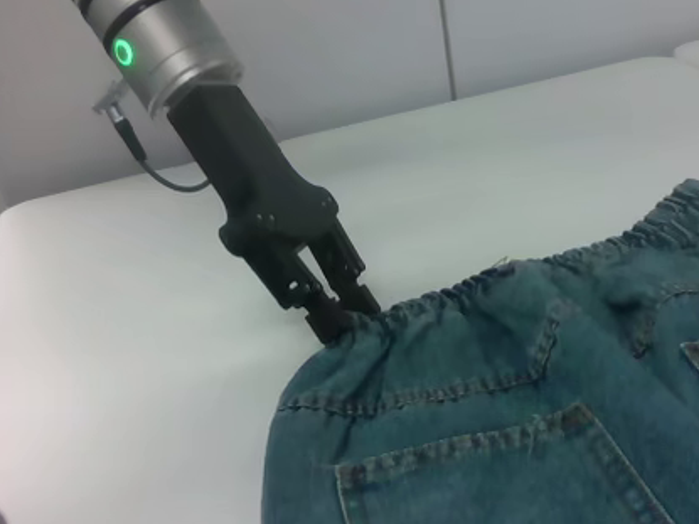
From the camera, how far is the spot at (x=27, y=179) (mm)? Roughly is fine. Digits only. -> 859
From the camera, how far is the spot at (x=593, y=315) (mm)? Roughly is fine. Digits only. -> 520
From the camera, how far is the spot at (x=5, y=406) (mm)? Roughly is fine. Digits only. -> 559
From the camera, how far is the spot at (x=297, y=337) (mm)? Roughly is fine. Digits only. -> 565
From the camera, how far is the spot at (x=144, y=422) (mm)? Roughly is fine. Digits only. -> 519
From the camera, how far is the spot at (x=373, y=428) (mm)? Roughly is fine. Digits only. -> 476
